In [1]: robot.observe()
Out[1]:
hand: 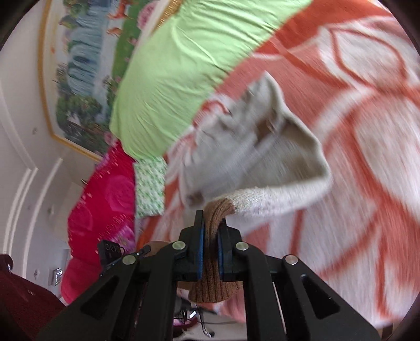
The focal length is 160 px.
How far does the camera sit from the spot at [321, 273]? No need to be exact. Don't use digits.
Fourteen centimetres

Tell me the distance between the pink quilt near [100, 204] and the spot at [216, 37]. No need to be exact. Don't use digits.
Ninety-four centimetres

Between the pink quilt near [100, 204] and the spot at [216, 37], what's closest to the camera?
The spot at [216, 37]

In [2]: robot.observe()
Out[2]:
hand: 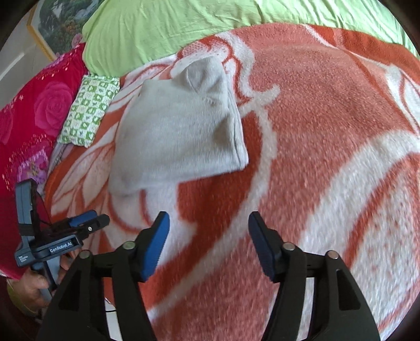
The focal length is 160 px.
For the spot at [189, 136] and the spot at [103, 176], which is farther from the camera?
The spot at [103, 176]

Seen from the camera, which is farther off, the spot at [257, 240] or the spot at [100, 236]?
The spot at [100, 236]

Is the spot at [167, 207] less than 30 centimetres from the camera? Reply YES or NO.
YES

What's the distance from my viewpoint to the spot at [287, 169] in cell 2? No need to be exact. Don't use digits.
Sixteen centimetres

